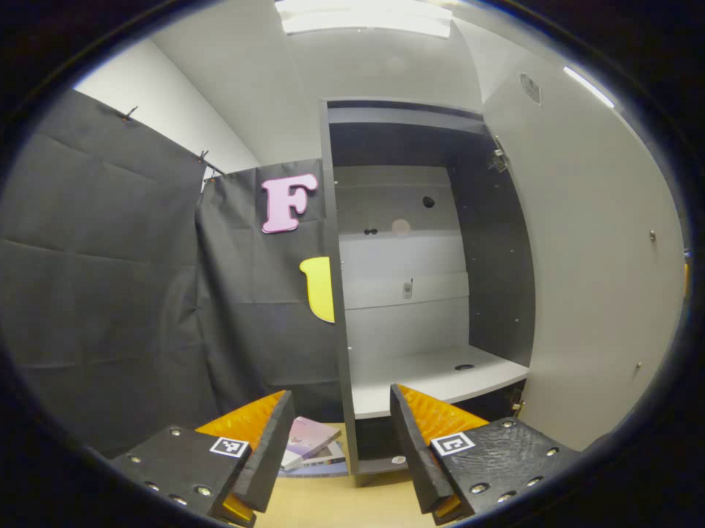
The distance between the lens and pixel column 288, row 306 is 36.2 inches.
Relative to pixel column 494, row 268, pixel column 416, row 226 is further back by 5.9 inches.
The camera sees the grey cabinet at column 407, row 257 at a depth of 25.2 inches.
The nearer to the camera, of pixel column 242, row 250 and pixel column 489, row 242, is pixel column 489, row 242.
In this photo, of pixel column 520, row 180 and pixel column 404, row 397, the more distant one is pixel column 520, row 180.
